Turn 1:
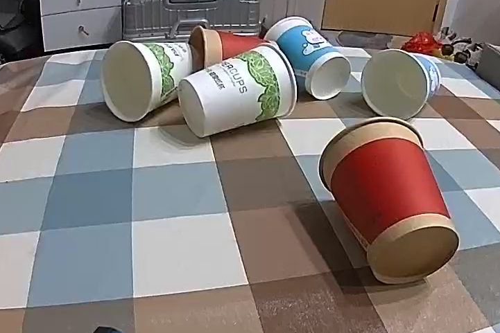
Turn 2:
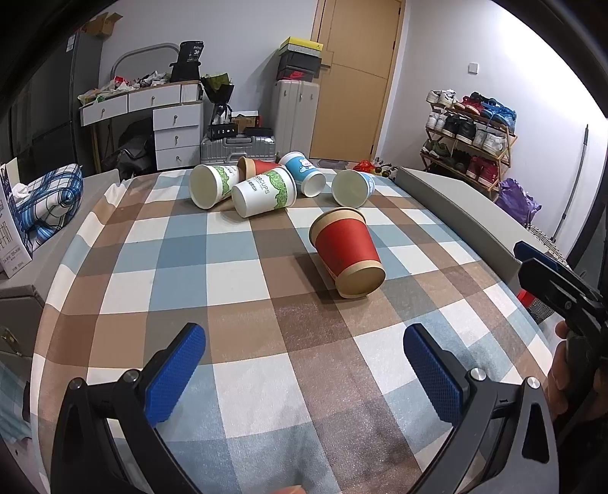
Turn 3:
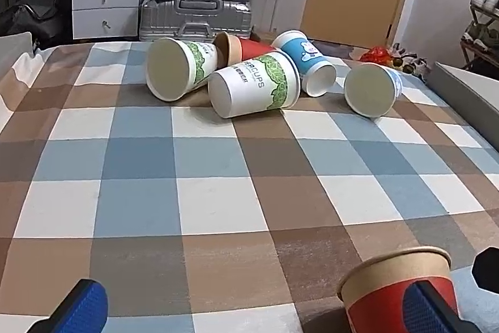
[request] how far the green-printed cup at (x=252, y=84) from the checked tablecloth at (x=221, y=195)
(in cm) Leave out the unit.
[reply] 13
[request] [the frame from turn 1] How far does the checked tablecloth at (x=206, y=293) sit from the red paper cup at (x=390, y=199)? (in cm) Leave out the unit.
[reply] 11
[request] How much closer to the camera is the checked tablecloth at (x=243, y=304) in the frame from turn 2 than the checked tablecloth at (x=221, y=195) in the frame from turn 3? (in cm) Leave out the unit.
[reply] 6
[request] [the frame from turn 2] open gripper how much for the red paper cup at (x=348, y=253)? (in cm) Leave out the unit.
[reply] 6
